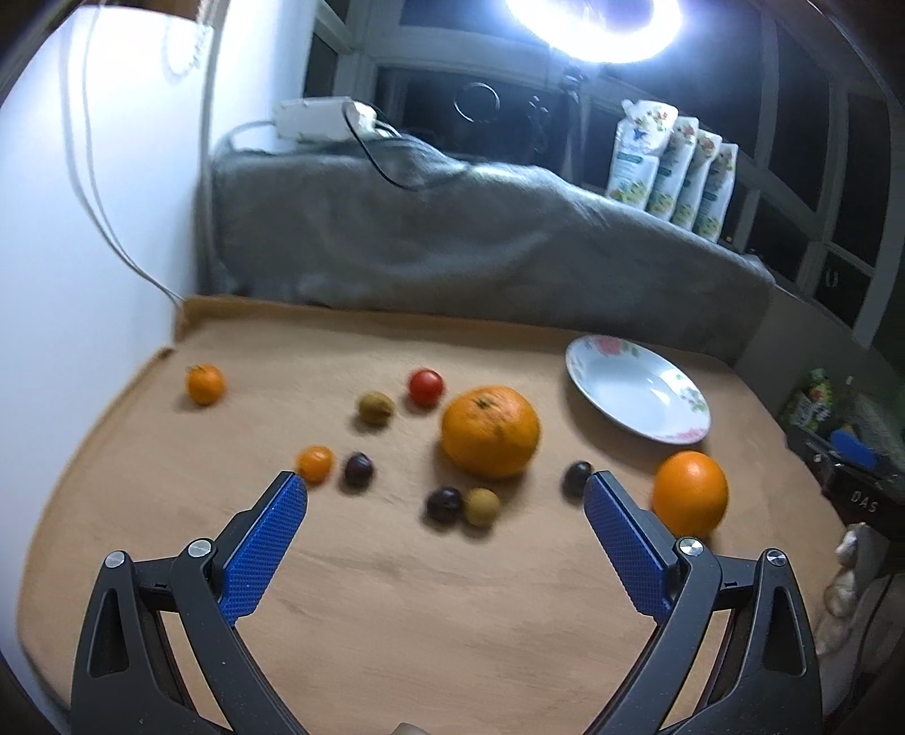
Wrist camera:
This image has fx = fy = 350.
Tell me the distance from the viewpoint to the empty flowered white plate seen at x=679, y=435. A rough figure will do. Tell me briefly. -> Close to 284 mm.
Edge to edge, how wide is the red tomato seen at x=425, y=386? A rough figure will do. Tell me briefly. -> Just about 32 mm.
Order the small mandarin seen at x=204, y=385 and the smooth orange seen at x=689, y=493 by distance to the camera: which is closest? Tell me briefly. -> It looks like the smooth orange is nearer.
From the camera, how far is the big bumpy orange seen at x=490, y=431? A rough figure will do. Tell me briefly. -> The camera is 223 mm from the big bumpy orange seen at x=490, y=431.
